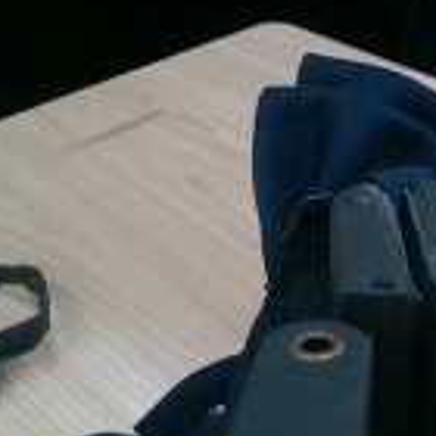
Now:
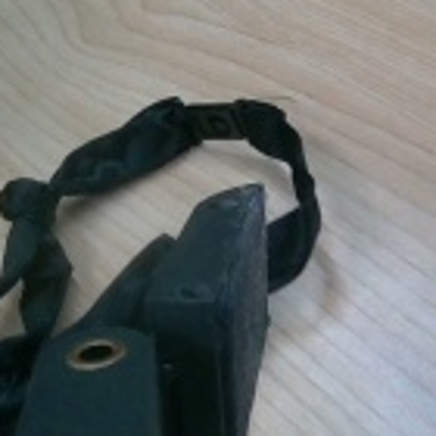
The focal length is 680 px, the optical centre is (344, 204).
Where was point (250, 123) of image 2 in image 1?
[26, 276]
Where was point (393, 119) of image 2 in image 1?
[108, 281]
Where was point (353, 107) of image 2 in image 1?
[88, 273]
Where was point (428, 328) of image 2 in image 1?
[93, 378]
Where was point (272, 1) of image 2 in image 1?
[60, 209]
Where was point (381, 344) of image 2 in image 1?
[68, 385]
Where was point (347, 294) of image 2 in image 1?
[58, 363]
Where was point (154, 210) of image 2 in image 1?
out of view
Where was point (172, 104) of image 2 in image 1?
out of view
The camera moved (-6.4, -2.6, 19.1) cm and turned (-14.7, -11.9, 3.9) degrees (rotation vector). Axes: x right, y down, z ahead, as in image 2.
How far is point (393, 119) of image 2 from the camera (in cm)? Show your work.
Match in image 1: (108, 281)
Lens distortion: small
Corrected for the turn = (108, 281) rotated by (14.7, 11.9, -3.9) degrees = (258, 116)
Shift in x = 258 - 393 = -135 px
Pixels from centre = 258 - 344 = -86 px
Depth = (focal length * move right - pixels from centre * move ahead) / shift = (680 * (-6.4) - (-86) * 19.1) / (-135) = (-4352 - (-1642.6)) / (-135) = -2709.4 / (-135) = 20.1 cm
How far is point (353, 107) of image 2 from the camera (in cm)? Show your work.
Match in image 1: (88, 273)
Lens distortion: small
Corrected for the turn = (88, 273) rotated by (14.7, 11.9, -3.9) degrees = (239, 110)
Shift in x = 239 - 353 = -114 px
Pixels from centre = 239 - 344 = -105 px
Depth = (focal length * move right - pixels from centre * move ahead) / shift = (680 * (-6.4) - (-105) * 19.1) / (-114) = (-4352 - (-2005.5)) / (-114) = -2346.5 / (-114) = 20.6 cm
